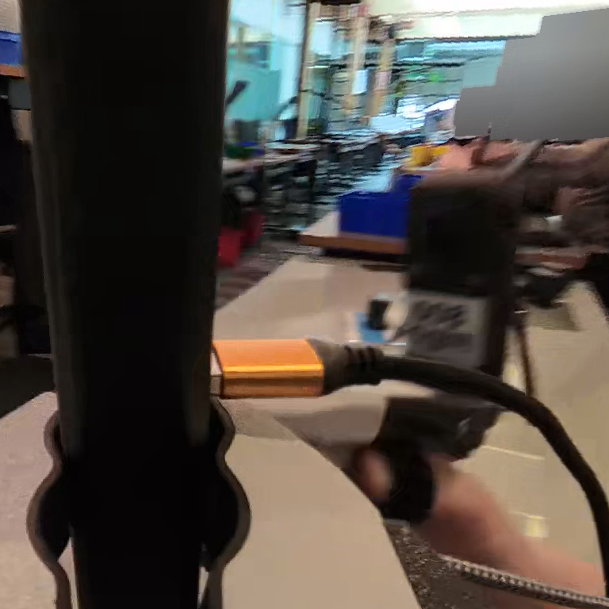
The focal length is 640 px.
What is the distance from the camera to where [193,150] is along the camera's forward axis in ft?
0.27

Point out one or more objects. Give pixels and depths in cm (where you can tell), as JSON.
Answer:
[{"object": "black cable", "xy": [537, 423]}, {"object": "long black USB hub", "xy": [128, 340], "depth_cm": 8.8}, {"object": "orange-collared USB plug", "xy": [269, 369], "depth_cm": 19.5}, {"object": "silver braided cable", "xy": [537, 591]}]

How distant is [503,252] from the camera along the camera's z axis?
0.29m

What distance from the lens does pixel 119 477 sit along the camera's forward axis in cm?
9.4

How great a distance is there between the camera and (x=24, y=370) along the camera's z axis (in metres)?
1.53

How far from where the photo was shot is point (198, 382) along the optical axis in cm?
9.5

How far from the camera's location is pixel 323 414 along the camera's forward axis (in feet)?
0.65

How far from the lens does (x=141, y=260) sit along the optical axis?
85mm
